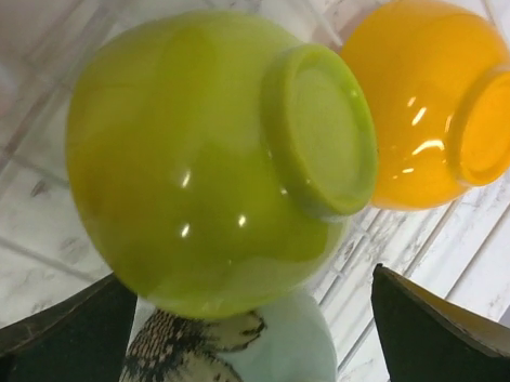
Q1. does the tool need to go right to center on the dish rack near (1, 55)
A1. no

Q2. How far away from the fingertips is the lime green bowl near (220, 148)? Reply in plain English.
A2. The straight-line distance between the gripper tips and the lime green bowl near (220, 148) is 6.0 cm.

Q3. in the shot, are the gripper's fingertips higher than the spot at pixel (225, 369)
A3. Yes.

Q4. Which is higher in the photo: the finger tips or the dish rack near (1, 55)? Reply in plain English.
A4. In the photo, the dish rack near (1, 55) appears higher than the finger tips.

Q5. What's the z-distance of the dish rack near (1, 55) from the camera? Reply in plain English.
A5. Relative to the camera, the dish rack near (1, 55) sits at a depth of 15.1 cm.

